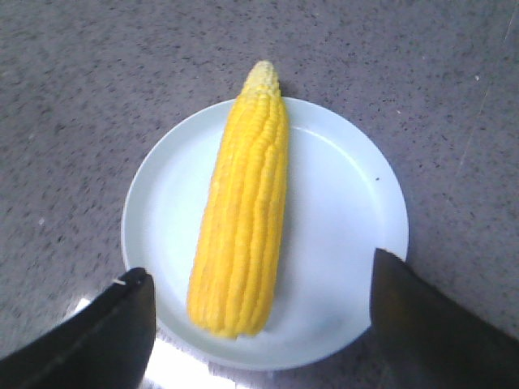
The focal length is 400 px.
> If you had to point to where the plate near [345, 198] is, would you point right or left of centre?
Right
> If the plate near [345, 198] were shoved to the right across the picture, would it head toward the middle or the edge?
The edge
